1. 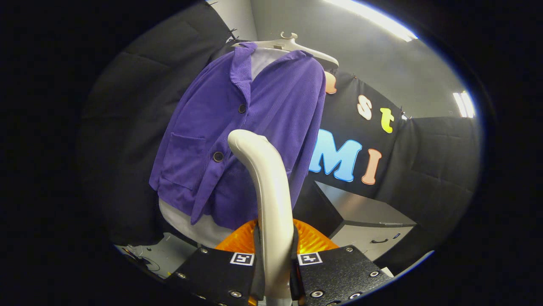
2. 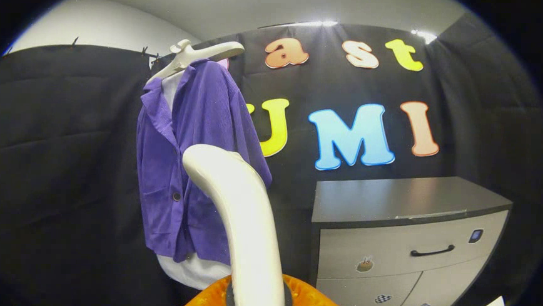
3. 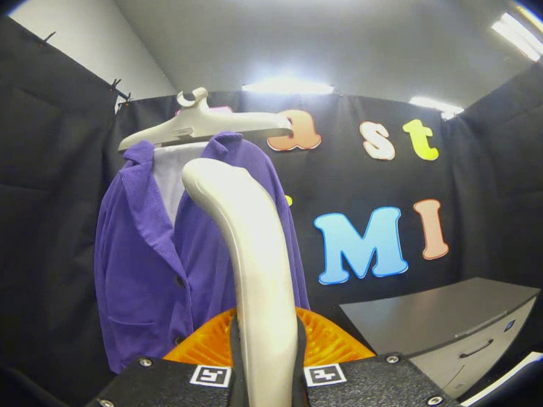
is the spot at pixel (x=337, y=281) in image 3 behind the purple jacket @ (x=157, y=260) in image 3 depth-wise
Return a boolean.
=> True
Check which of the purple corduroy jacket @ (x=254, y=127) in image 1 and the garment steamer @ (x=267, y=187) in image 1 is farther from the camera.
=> The purple corduroy jacket.
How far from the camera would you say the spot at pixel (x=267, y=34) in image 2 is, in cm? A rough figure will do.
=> 98 centimeters.
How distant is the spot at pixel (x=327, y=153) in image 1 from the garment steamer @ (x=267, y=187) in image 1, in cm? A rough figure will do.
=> 76 centimeters.
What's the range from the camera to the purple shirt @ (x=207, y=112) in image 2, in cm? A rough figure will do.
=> 44 centimeters.
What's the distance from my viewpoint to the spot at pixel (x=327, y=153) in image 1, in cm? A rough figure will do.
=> 80 centimeters.
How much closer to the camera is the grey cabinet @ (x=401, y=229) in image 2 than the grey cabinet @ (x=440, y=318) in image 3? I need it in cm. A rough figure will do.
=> 7 centimeters.
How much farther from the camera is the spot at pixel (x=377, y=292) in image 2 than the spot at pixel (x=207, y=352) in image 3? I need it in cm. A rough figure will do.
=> 22 centimeters.
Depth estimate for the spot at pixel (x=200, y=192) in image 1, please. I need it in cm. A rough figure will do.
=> 24 centimeters.
